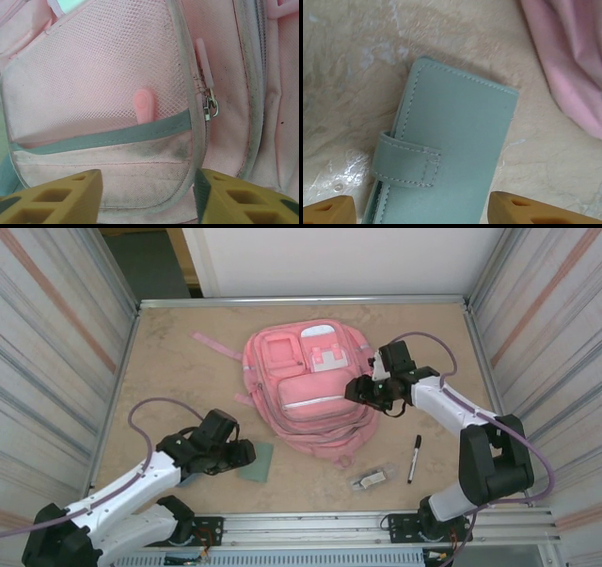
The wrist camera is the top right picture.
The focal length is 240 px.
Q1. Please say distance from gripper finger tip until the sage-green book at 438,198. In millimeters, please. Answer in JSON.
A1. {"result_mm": 37}

